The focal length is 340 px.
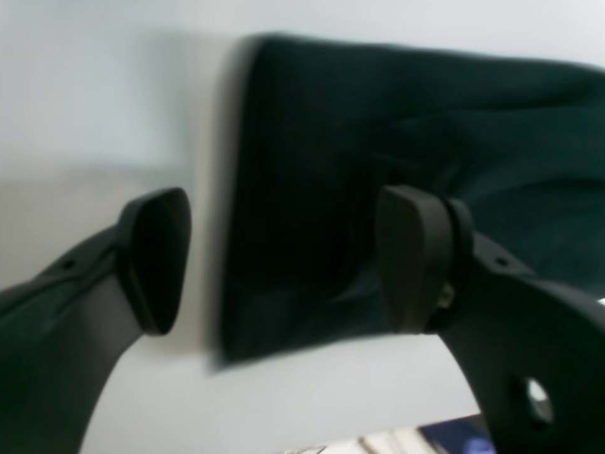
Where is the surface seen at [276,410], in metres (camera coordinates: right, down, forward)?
(-0.012, 0.084, 0.155)

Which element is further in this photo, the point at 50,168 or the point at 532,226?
the point at 532,226

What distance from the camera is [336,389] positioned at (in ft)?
0.544

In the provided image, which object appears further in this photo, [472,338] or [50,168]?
[50,168]

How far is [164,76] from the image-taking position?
5.13 inches

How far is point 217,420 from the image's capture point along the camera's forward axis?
146 mm

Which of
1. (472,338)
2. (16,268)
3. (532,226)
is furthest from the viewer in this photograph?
(532,226)

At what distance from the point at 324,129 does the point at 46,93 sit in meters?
0.099

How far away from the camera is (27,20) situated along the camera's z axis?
0.371 ft

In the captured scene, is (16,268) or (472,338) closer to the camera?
(472,338)

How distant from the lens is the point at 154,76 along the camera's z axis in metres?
0.129

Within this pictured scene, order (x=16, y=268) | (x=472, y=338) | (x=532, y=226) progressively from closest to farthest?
(x=472, y=338) → (x=16, y=268) → (x=532, y=226)

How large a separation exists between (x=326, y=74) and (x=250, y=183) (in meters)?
0.050

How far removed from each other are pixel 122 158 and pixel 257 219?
56 mm

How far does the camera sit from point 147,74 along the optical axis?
12.8 centimetres

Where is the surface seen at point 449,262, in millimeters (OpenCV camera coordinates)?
(34, 8, 80)

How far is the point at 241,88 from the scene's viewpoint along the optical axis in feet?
0.450

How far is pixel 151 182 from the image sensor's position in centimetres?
13.0

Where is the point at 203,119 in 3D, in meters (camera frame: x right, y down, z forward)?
(-0.039, -0.043, 0.136)

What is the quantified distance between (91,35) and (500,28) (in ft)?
0.648

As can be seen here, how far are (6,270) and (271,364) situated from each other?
0.107 meters

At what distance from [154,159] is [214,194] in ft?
0.085

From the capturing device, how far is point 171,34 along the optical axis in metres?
0.130
